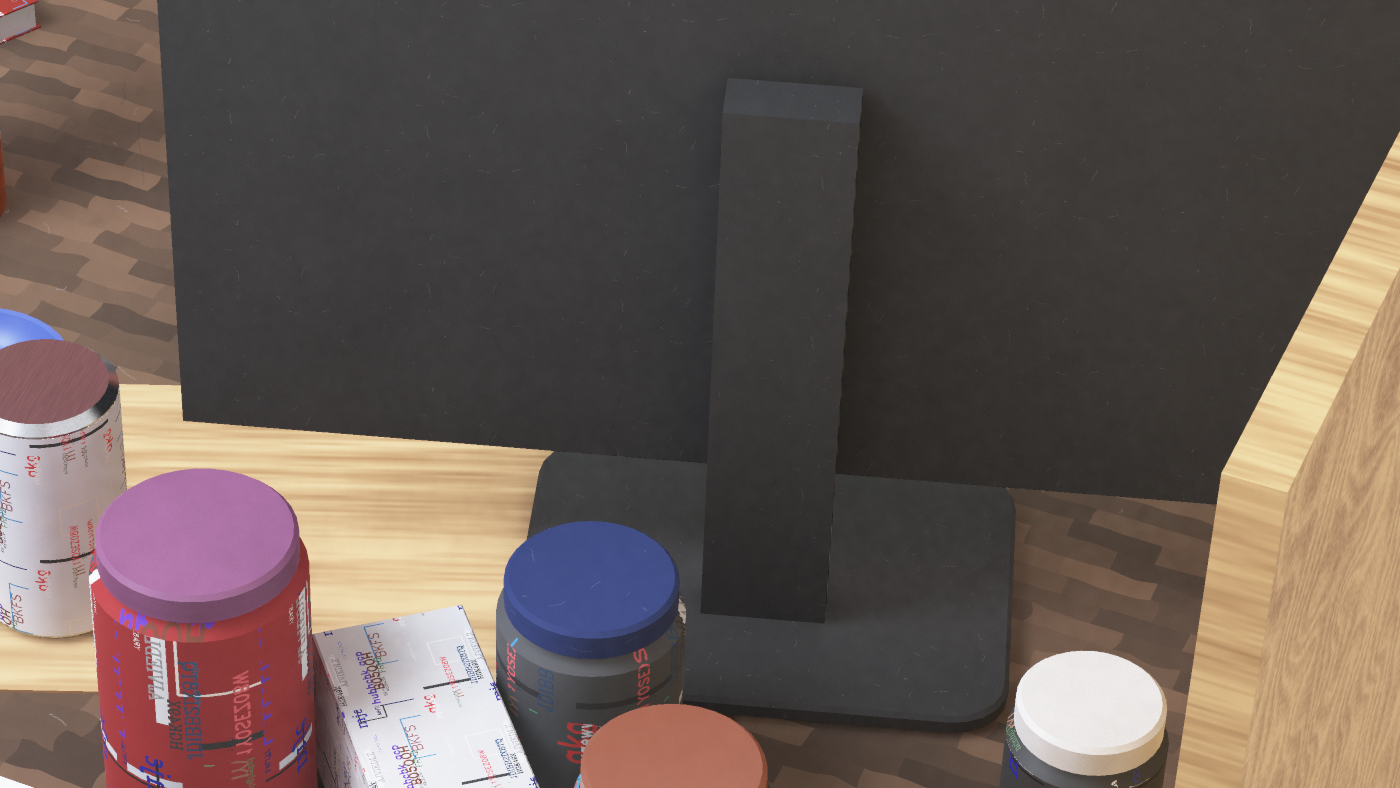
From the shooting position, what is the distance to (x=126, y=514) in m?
1.617

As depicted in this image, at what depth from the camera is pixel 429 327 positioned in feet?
5.709

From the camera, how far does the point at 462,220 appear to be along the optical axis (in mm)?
1703

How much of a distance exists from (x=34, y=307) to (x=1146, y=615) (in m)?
0.562

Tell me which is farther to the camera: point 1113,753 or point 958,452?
point 958,452

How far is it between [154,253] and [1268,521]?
3.077 ft

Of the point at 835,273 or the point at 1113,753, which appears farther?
the point at 835,273

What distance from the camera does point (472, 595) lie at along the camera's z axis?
1.814 meters

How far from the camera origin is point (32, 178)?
2049mm

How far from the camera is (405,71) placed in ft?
5.438

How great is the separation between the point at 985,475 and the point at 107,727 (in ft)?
1.300

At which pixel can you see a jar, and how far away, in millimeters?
(203, 636), 1590 millimeters

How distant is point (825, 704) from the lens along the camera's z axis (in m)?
1.751

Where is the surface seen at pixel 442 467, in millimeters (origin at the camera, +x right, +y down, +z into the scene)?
(-120, 34, 1882)

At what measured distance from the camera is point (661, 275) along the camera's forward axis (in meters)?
1.712

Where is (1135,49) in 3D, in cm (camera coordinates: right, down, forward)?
(17.4, -13.8, 162.0)

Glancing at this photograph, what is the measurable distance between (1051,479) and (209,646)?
0.391 m

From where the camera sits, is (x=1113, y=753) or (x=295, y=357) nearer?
(x=1113, y=753)
